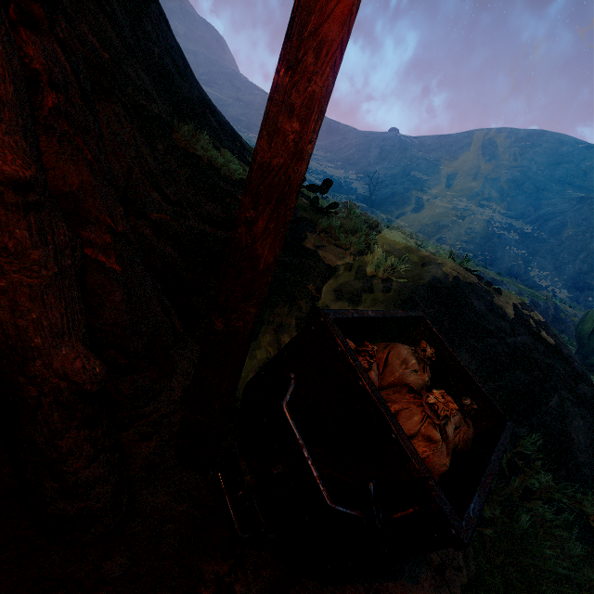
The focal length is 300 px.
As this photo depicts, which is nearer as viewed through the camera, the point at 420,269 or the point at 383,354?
the point at 383,354

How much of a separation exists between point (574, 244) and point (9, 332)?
186 feet

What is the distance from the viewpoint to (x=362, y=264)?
383 cm

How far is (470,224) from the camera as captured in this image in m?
46.2

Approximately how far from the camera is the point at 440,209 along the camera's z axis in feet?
161

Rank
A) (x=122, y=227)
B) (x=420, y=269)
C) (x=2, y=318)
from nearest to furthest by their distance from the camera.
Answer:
(x=2, y=318) → (x=122, y=227) → (x=420, y=269)

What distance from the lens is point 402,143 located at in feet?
251

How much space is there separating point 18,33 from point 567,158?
295ft

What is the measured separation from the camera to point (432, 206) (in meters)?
49.9

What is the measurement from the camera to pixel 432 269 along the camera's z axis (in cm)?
446

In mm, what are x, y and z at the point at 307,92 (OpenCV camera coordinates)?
(45, -861, 1250)

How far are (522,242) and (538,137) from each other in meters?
48.5

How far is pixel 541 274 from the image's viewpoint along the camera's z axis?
3769cm

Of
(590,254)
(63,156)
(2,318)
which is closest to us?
(2,318)

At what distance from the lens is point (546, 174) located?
6097cm

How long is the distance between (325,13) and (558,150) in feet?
302

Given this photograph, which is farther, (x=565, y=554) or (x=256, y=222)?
(x=565, y=554)

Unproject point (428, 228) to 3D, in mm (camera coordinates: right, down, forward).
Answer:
(20244, -10515, 45781)

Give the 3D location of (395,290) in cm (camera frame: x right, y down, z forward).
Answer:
(123, -8, 371)

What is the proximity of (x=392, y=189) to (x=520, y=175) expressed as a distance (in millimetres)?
28899

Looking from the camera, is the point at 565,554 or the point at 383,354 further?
the point at 565,554

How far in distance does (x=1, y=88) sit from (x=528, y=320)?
6651 millimetres

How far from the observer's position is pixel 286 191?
1.38m
